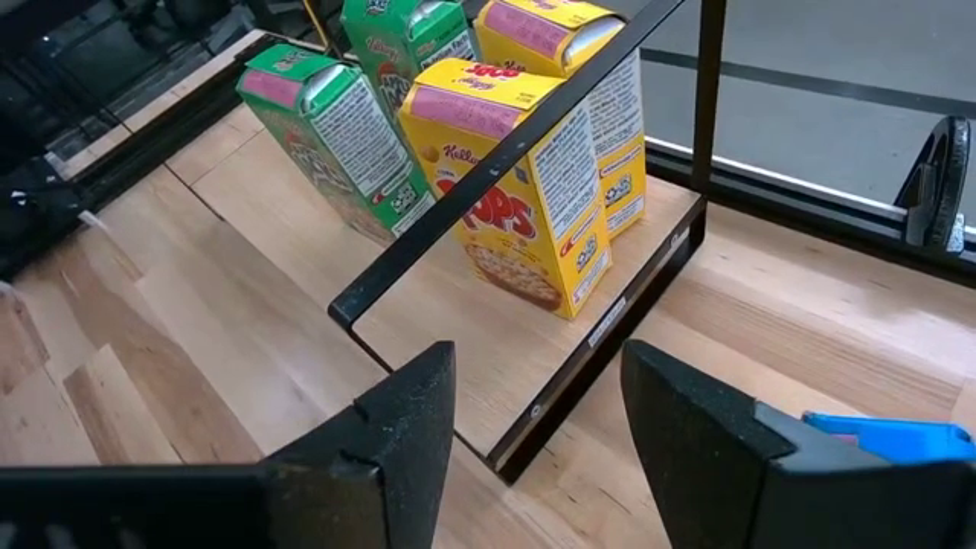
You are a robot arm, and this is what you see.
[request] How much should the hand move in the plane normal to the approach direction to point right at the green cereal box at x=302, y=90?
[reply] Left by 10.5 cm, up by 5.5 cm.
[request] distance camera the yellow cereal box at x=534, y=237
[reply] 22.3 cm.
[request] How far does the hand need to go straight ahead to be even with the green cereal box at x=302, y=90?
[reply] 16.0 cm.
